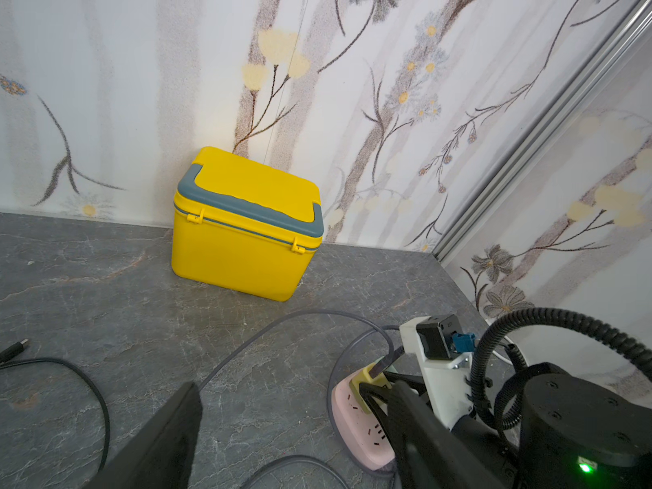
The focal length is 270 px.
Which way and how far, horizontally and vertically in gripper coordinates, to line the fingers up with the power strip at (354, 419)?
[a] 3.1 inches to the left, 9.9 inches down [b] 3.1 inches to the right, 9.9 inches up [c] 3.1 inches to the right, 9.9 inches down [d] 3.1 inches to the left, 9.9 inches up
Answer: [c] 3.1 inches to the right, 9.9 inches down
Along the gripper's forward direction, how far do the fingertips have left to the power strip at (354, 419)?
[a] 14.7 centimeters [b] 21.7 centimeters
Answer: [a] 14.7 centimeters
